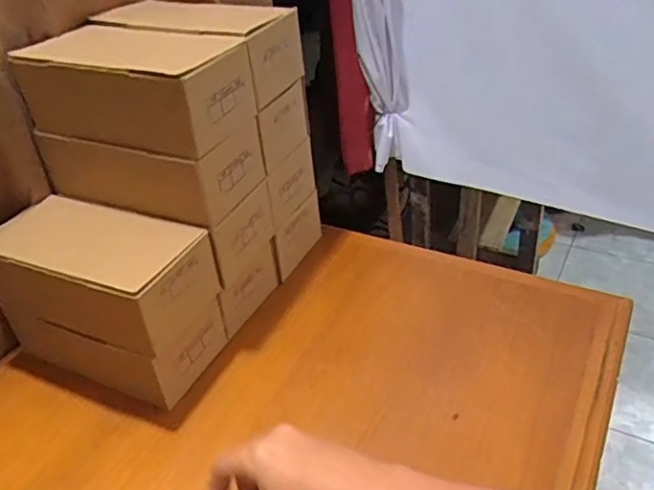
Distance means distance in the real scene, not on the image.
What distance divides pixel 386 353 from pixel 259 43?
0.433 meters

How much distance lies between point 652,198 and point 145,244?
878 mm

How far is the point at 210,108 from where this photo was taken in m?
0.674

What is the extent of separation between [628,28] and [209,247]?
0.614m

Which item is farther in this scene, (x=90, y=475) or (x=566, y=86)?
(x=566, y=86)

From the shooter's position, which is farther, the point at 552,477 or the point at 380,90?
the point at 380,90

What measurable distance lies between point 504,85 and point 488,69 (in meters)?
0.048

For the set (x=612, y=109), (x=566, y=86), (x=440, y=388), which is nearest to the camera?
(x=440, y=388)

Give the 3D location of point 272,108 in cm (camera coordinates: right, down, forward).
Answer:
(-7.4, -18.5, 79.9)

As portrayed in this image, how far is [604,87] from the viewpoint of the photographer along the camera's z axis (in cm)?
91.5

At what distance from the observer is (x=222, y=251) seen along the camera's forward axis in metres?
0.776

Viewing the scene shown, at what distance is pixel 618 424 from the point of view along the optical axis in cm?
154.6

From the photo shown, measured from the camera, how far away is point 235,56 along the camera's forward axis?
697 mm

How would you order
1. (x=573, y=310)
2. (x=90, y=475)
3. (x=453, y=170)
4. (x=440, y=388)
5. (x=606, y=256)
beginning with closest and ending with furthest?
(x=90, y=475), (x=440, y=388), (x=573, y=310), (x=453, y=170), (x=606, y=256)

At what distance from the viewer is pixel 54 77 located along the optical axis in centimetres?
70.0

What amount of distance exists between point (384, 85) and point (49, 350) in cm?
76.6

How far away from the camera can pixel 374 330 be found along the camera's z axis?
2.708 ft

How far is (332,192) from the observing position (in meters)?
2.133

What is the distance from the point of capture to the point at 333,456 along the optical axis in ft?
1.178

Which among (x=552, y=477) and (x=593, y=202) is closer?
(x=552, y=477)

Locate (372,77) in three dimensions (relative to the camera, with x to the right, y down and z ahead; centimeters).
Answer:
(9.1, -33.2, 116.4)

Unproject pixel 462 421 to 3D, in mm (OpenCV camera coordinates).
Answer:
(166, 215, 719)

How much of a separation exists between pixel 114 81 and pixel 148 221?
18.1 cm
